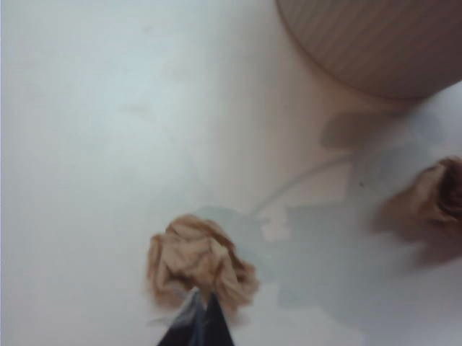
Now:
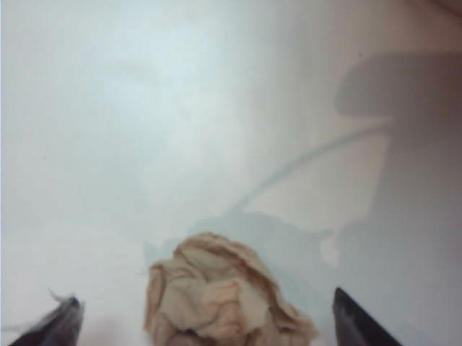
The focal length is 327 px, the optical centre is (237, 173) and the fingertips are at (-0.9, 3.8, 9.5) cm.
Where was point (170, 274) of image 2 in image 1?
[164, 241]
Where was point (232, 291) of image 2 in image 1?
[207, 245]
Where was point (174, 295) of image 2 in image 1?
[169, 250]
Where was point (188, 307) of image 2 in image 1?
[178, 256]
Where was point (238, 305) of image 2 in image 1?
[211, 252]
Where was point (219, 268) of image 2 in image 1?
[196, 236]
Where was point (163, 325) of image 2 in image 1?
[162, 269]
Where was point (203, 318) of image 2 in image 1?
[188, 262]
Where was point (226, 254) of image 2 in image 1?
[201, 227]
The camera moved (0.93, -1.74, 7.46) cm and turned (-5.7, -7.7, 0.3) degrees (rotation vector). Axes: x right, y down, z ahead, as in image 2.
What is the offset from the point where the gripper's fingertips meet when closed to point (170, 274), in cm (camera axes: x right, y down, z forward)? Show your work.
Match in image 1: (164, 241)
Lens distortion: small
Without the rotation = (164, 241) rotated by (5.7, 7.7, -0.3) degrees = (210, 207)
Disparity in y = 207 - 274 = -67 px
Pixels from centre = 207 - 173 = 34 px
Depth = (focal length · move down - pixels from centre · move ahead) / disparity = (327 · (-1.74) - 34 · 7.46) / (-67) = (-568.98 - 253.64) / (-67) = -822.62 / (-67) = 12.3 cm
Right of the camera = (x - centre x) · depth / focal length = (170 - 237) · 12.3 / 327 = -2.5 cm
Down from the camera = (y - centre y) · depth / focal length = (274 - 173) · 12.3 / 327 = 3.8 cm
Offset = (right, down, depth) - fingertips = (-2.5, 3.8, 12.3) - (-0.9, 3.8, 9.5) = (-1.6, 0.0, 2.8) cm
Between the fingers? no
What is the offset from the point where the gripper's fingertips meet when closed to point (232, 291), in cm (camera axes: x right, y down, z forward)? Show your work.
Match in image 1: (207, 245)
Lens distortion: small
Without the rotation = (207, 245) rotated by (5.7, 7.7, -0.3) degrees = (251, 211)
Disparity in y = 211 - 291 = -80 px
Pixels from centre = 211 - 173 = 38 px
Depth = (focal length · move down - pixels from centre · move ahead) / disparity = (327 · (-1.74) - 38 · 7.46) / (-80) = (-568.98 - 283.48) / (-80) = -852.46 / (-80) = 10.7 cm
Right of the camera = (x - centre x) · depth / focal length = (232 - 237) · 10.7 / 327 = -0.2 cm
Down from the camera = (y - centre y) · depth / focal length = (291 - 173) · 10.7 / 327 = 3.9 cm
Offset = (right, down, depth) - fingertips = (-0.2, 3.9, 10.7) - (-0.9, 3.8, 9.5) = (0.7, 0.1, 1.2) cm
Between the fingers? maybe
